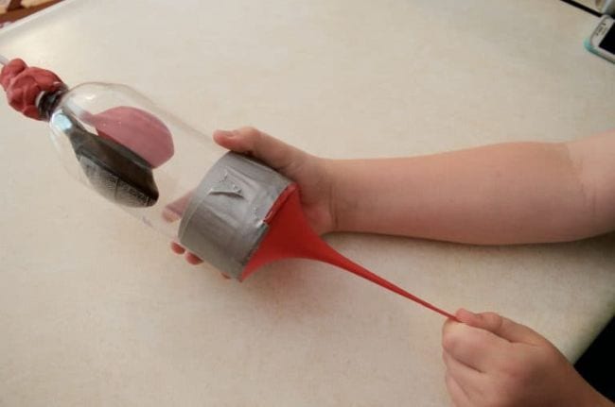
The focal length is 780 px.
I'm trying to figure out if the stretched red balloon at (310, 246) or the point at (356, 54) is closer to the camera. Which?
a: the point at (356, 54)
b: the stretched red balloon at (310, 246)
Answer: b: the stretched red balloon at (310, 246)
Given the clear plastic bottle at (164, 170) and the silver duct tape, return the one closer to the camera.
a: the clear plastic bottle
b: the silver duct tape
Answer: b: the silver duct tape
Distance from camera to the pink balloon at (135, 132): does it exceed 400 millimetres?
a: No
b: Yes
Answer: b: Yes
